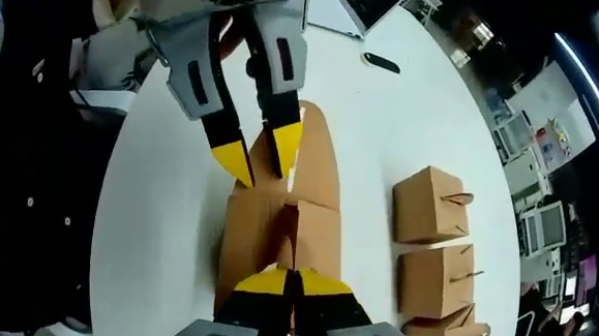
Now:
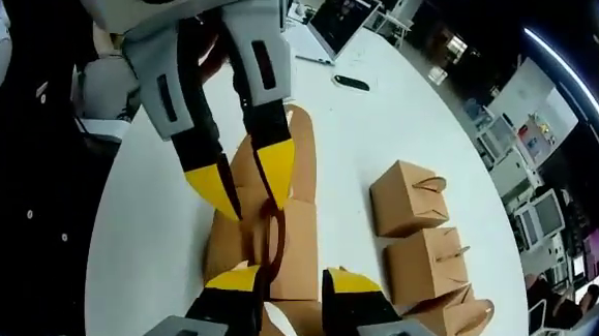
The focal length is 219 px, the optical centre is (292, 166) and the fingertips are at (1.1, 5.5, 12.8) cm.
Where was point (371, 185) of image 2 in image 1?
[395, 185]
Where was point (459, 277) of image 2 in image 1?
[466, 298]
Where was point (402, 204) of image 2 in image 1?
[427, 215]
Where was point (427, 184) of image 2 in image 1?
[455, 198]
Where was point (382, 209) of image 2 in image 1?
[404, 215]
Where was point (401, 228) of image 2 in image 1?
[421, 240]
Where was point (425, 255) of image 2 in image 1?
[440, 274]
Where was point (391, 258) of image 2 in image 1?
[405, 268]
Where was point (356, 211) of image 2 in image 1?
[377, 214]
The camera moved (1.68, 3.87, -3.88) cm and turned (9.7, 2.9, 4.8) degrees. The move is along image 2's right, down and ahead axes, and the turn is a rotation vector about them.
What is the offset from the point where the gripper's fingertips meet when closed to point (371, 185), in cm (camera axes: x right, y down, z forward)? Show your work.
Same point in image 1: (395, 185)
Lens distortion: small
Corrected for the turn = (395, 185) rotated by (-9.7, -2.9, -4.8) degrees = (387, 214)
Parallax in y = 214 - 185 = 29 px
Pixels from centre = 214 - 166 = 48 px
Depth = (focal length * move down - pixels from centre * move ahead) / parallax = (219 * 3.87 - 48 * (-3.88)) / 29 = (847.53 - (-186.24)) / 29 = 1033.77 / 29 = 35.6 cm
Right of the camera ~ 13.5 cm
Down from the camera ~ 3.2 cm
From the fingertips = (right, down, depth) - fingertips = (13.5, 3.2, 35.6) - (1.1, 5.5, 12.8) = (12.4, -2.3, 22.8) cm
Between the fingers? no
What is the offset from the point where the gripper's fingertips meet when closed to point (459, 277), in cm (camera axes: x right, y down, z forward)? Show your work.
Same point in image 1: (466, 298)
Lens distortion: too large to triangulate
Depth by eye ~ 21.0 cm
Right of the camera ~ 23.6 cm
Down from the camera ~ 15.6 cm
From the fingertips = (right, down, depth) - fingertips = (23.6, 15.6, 21.0) - (1.1, 5.5, 12.8) = (22.5, 10.1, 8.2) cm
Between the fingers? no
